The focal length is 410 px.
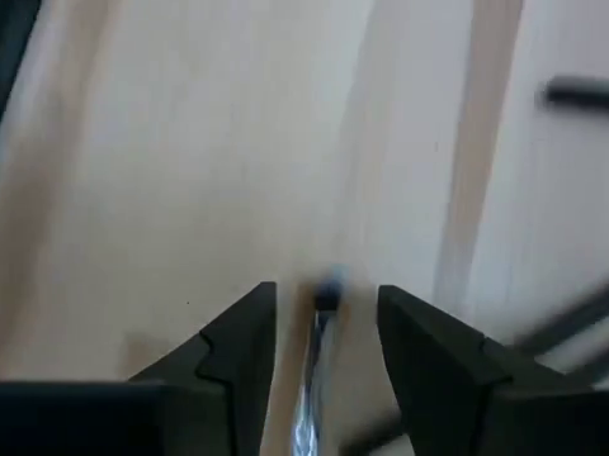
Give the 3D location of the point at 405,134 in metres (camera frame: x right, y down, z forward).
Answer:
(0.029, -0.027, 0.120)

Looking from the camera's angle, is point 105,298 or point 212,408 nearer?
point 212,408

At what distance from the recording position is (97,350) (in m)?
0.11

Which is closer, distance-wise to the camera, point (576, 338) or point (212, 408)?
point (212, 408)

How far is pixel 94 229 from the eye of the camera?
11.7 centimetres

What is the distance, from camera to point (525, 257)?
0.12 m

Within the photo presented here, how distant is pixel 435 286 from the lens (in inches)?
4.48

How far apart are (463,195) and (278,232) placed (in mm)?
53

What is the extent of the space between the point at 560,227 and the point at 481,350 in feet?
0.21

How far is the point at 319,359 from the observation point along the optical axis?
112 mm

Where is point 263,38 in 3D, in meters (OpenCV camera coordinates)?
(-0.013, -0.057, 0.124)

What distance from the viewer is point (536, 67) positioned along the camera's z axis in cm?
12.2

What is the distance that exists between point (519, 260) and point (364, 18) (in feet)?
0.27

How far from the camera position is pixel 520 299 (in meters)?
0.11

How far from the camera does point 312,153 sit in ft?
0.39

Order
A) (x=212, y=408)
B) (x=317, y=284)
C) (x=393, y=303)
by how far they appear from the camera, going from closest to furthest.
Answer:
(x=212, y=408) → (x=393, y=303) → (x=317, y=284)

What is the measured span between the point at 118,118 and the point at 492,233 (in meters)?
0.11

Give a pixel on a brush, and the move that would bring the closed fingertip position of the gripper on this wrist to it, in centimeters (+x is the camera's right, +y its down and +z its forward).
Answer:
(315,373), offset (-0.4, 2.0, 0.2)
